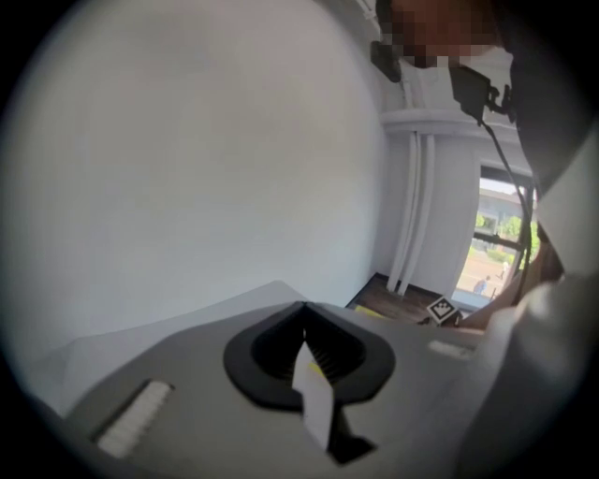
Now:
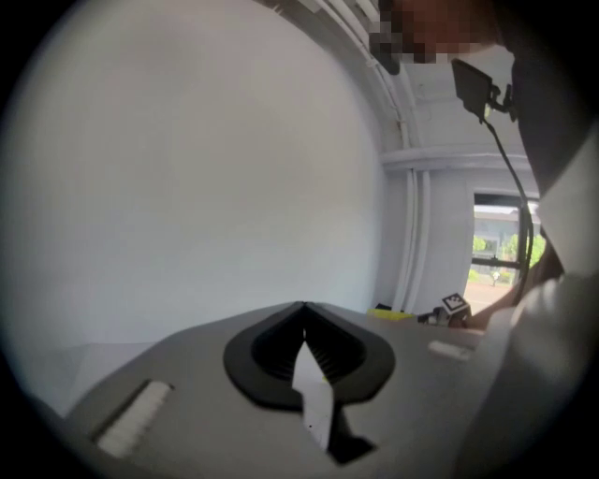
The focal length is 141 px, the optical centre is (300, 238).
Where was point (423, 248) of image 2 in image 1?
[424, 217]
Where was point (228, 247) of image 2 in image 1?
[198, 214]
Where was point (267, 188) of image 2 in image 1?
[241, 141]
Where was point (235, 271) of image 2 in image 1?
[209, 242]
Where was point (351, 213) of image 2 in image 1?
[347, 175]
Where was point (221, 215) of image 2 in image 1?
[185, 177]
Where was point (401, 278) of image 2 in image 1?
[400, 247]
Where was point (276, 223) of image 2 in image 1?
[255, 182]
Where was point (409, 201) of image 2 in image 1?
[411, 166]
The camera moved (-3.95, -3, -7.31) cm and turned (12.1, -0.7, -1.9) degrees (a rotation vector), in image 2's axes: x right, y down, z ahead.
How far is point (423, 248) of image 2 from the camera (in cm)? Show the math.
Match in image 1: (424, 217)
Lens distortion: too large to triangulate
Depth ≈ 116.7 cm
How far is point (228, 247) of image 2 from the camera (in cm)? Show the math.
Match in image 1: (198, 214)
Lens distortion: too large to triangulate
Depth ≈ 39.1 cm
